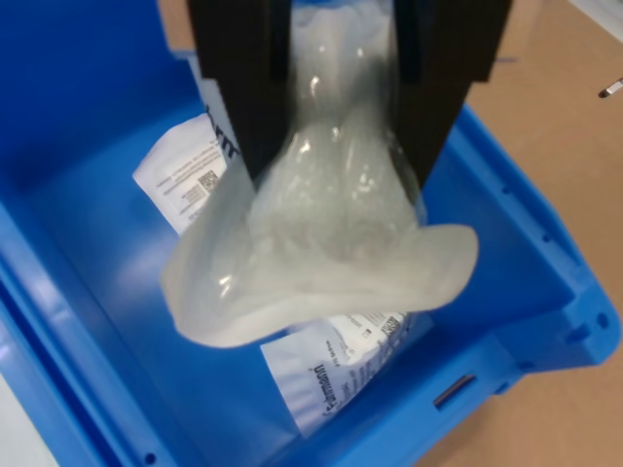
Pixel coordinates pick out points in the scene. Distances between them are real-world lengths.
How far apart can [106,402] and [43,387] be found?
0.057 feet

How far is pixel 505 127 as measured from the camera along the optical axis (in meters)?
0.370

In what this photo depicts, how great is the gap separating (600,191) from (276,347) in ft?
0.733

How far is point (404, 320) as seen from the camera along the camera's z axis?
0.257 meters

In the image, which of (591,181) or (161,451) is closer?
(161,451)

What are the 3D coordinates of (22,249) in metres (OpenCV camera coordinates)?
(-0.086, 0.005, 0.179)

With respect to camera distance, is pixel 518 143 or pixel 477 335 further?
pixel 518 143

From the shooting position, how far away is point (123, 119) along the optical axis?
0.315 metres

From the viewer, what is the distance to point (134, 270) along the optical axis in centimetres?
28.9

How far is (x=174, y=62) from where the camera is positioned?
31.1 cm

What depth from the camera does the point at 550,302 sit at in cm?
20.4

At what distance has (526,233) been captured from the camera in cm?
19.7

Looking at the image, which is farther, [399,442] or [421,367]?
[421,367]

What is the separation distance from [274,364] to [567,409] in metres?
0.150

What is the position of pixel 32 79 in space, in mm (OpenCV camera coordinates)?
(-123, -67, 265)

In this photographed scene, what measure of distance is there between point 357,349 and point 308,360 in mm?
22

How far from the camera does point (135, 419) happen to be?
6.54 inches
